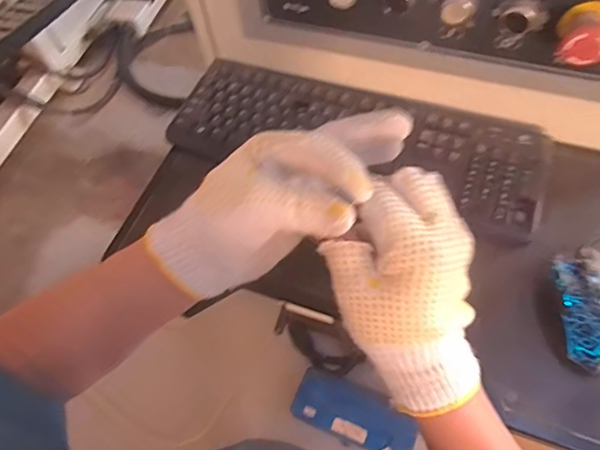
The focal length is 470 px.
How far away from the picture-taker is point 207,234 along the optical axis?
289 mm

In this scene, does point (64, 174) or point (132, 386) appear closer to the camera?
point (132, 386)

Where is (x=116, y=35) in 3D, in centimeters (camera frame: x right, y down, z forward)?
(-83.1, -86.1, 215.2)

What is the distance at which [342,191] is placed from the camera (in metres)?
0.275

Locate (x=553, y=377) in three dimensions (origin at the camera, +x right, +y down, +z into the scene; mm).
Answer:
(233, 140, 437)

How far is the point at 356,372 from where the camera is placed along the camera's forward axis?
1467 millimetres

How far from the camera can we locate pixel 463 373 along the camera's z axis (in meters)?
0.306

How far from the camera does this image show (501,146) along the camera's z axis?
21.34 inches

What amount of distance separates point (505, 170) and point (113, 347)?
433 mm

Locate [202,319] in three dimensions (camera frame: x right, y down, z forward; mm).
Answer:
(-296, 289, 1447)

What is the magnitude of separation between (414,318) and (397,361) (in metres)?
0.034

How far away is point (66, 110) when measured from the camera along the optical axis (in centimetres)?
198.4

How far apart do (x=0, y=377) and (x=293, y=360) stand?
1.200 m

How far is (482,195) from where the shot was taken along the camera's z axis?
51.3 centimetres

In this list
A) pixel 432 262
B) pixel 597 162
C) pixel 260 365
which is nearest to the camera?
pixel 432 262

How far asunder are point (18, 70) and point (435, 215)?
217.0 centimetres

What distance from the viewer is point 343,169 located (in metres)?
0.274

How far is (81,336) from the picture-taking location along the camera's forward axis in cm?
36.8

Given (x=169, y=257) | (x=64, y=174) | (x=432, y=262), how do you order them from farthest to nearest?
(x=64, y=174), (x=169, y=257), (x=432, y=262)

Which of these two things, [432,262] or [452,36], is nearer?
[432,262]

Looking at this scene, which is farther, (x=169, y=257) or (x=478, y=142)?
(x=478, y=142)

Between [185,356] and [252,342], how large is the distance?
20.8 centimetres

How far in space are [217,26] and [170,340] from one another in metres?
1.024
